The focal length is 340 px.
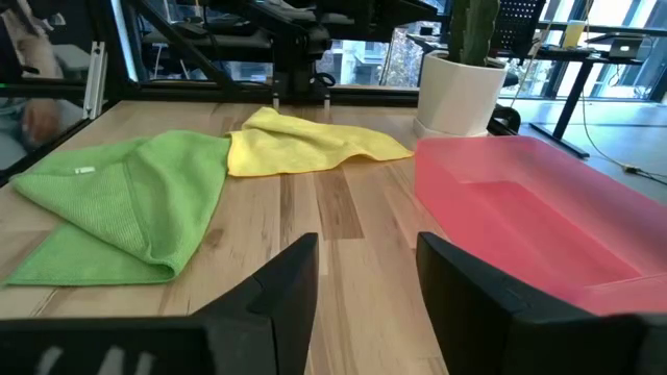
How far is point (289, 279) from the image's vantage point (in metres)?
0.07

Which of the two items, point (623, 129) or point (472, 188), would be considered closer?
point (472, 188)

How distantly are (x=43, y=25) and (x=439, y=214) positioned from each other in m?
0.79

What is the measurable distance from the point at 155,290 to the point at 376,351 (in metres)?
0.18

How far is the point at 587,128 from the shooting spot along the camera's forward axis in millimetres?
3273

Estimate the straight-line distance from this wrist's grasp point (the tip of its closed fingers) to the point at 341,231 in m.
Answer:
0.26

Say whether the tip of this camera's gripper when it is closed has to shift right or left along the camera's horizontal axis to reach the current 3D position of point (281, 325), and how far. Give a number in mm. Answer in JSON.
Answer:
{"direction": "left", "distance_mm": 21}

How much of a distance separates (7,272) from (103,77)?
49.7 centimetres

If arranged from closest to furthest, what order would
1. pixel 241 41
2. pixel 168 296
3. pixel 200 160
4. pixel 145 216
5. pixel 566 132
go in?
pixel 168 296, pixel 145 216, pixel 200 160, pixel 241 41, pixel 566 132

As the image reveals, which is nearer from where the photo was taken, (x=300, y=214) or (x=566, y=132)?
(x=300, y=214)

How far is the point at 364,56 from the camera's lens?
3.31 m

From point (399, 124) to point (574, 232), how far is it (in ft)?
1.20

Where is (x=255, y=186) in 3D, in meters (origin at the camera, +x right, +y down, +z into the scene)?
(-0.103, -0.002, 0.429)

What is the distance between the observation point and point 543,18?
2217 millimetres

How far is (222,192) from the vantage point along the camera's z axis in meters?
0.41

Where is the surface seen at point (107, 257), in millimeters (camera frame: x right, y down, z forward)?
(-205, 62, 300)

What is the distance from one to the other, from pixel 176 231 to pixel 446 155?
0.33 m

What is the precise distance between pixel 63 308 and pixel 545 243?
1.503 ft

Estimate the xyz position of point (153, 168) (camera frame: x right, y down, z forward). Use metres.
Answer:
(-0.223, -0.025, 0.409)

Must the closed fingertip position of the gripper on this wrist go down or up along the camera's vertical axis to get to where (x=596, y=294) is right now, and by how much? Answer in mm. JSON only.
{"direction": "down", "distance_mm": 56}

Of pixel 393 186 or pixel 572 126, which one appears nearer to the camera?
pixel 393 186

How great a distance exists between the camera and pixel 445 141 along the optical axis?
1.414 ft

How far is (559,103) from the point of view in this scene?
379.1 cm

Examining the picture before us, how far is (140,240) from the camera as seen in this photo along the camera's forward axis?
0.32 m

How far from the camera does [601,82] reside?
3.93 meters

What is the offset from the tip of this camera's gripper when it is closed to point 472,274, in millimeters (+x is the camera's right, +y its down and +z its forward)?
(19, 0, -35)

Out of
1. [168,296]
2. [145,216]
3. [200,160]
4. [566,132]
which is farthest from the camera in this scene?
[566,132]
